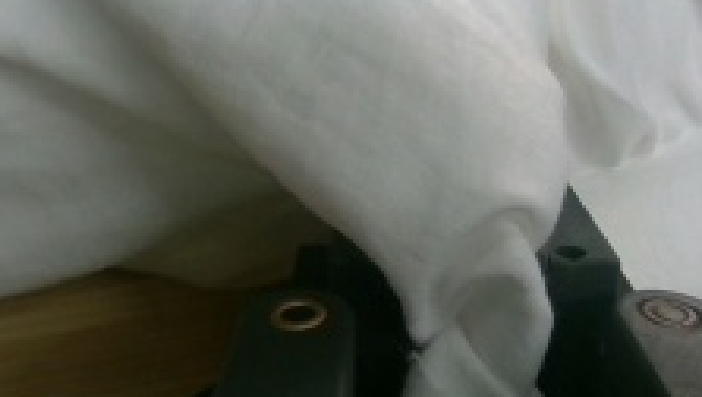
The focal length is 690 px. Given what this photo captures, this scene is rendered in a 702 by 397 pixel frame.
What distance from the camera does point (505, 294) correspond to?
0.244 feet

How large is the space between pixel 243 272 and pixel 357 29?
4.5 centimetres

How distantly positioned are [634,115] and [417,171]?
0.121 m

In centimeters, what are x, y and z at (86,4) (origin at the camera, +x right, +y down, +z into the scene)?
(-3.0, -2.2, 7.8)

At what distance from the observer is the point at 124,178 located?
0.284 ft

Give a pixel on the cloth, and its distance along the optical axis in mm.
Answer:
(234, 45), 73 mm

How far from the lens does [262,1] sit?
0.074 m

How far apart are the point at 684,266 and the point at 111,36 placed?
134 millimetres

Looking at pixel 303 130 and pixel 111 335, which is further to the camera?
pixel 111 335

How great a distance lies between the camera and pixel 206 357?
0.334ft

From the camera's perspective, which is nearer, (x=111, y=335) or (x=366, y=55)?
(x=366, y=55)

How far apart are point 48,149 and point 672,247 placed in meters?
0.136

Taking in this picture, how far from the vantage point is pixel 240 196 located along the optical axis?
3.58 inches

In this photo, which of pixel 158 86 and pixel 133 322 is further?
pixel 133 322

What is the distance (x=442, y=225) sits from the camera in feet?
0.240

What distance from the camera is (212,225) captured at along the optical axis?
0.095m

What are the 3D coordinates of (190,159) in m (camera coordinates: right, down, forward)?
(-0.020, -0.005, 0.086)

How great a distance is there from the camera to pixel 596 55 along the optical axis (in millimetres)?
174
